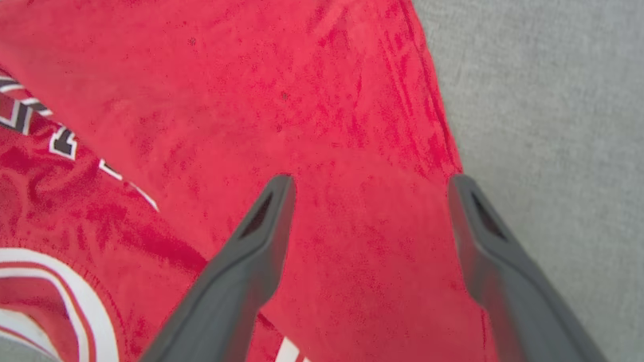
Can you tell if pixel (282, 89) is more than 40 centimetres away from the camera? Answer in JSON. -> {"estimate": false}
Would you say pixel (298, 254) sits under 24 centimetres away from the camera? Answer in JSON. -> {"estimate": true}
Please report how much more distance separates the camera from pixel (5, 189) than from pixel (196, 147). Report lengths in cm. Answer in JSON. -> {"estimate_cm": 2.8}
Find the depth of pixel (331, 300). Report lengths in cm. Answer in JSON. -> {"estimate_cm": 18.8}
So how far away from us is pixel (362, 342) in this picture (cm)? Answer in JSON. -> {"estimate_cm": 18.5}
